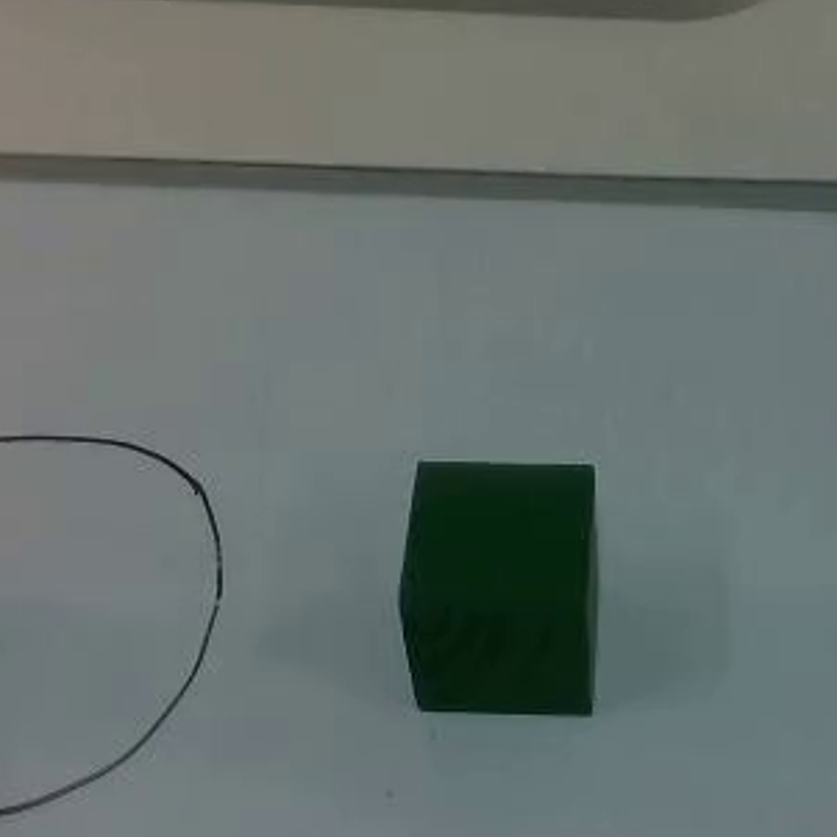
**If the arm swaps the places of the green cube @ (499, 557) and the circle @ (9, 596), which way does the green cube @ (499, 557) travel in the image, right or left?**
left

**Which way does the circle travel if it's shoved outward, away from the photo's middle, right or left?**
left

